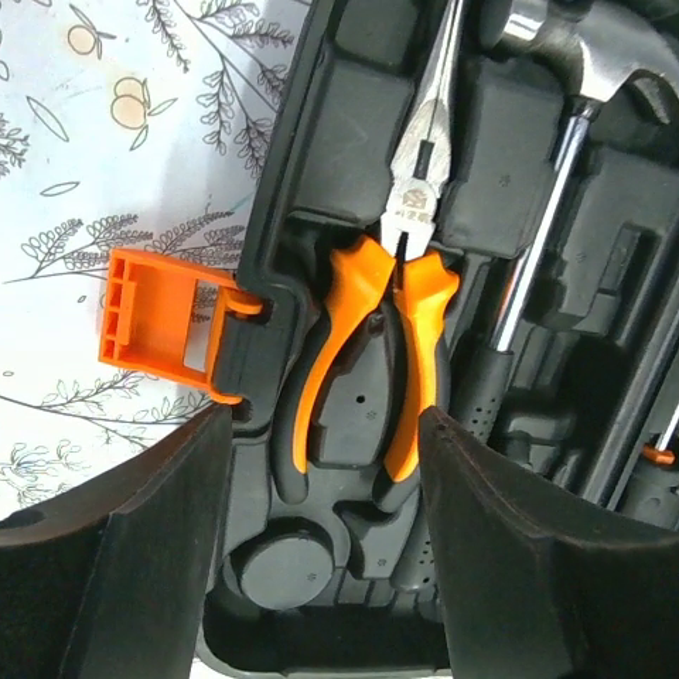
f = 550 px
<question>Someone sees this photo reflected in a mirror. Which half, left or right, should they look at to find the screwdriver at pixel column 658, row 453?</question>
<answer>left</answer>
<question>If someone blew on the hammer at pixel column 601, row 48 from the side facing the middle of the photo, which way would it drift in the image, right or left?</question>
<answer>right</answer>
<question>Turn the image upside down: which of the hammer at pixel column 601, row 48 or the screwdriver at pixel column 658, row 453 would now appear lower?</question>
<answer>the hammer</answer>
